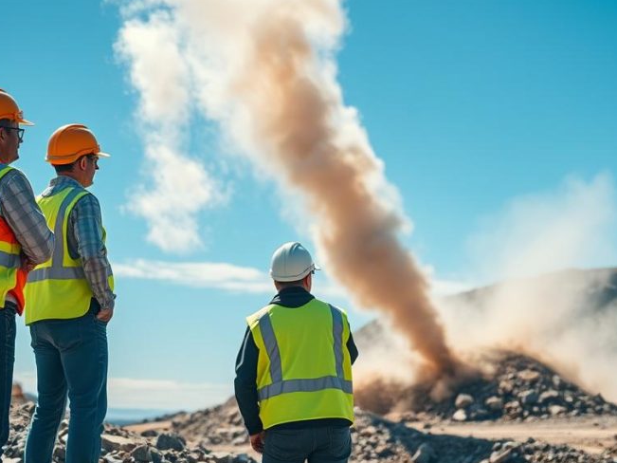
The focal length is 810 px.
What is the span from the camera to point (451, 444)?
17333 mm

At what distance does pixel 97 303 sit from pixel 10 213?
90cm

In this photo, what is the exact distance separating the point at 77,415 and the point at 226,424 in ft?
75.6

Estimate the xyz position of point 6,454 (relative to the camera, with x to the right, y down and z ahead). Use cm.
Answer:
(-259, 191, 700)

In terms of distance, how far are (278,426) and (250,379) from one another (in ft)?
0.90

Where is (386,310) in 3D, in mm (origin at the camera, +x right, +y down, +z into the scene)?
(3032, 3084, 31748)

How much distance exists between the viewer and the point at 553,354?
37.2 m

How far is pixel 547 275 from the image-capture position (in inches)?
2136

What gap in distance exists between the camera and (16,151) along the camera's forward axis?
4.32m

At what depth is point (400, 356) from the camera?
3239 cm

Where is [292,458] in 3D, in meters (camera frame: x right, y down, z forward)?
(-0.08, 1.11, 4.01)

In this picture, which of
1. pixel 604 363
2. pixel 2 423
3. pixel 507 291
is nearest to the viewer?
pixel 2 423

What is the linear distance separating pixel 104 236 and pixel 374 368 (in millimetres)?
28479

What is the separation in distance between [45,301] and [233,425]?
22434mm

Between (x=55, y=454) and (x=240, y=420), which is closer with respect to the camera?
(x=55, y=454)

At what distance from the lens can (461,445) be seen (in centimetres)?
1707

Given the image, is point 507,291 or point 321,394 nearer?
point 321,394

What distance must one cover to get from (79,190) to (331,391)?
193 cm

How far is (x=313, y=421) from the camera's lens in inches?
157

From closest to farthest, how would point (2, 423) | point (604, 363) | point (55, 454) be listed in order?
point (2, 423) → point (55, 454) → point (604, 363)

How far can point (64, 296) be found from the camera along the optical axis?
4.58 metres

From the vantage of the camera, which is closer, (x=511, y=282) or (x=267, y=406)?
(x=267, y=406)

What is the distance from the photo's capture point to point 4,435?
396cm
